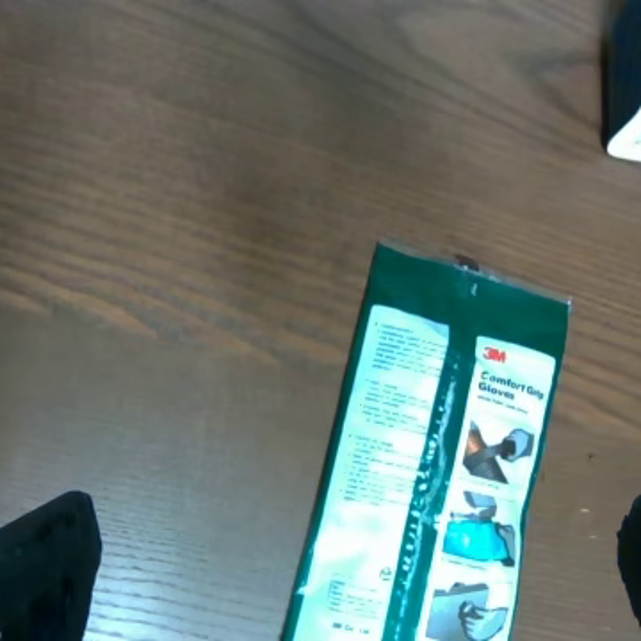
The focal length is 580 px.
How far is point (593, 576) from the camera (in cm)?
37.9
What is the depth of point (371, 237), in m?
0.378
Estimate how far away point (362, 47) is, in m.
0.396
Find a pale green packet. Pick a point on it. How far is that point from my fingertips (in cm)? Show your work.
Where the fingertips would meet: pixel (349, 526), depth ~ 9.5 cm
Pale green packet: pixel (408, 576), depth ~ 33.8 cm
Ahead = object depth - fingertip depth = 33.8 - 9.5 = 24.3 cm
Right of the fingertips ~ 3.2 cm
Down from the fingertips ~ 11.6 cm
Distance = sqrt(ahead**2 + right**2 + down**2) = sqrt(24.3**2 + 3.2**2 + 11.6**2) = 27.1 cm
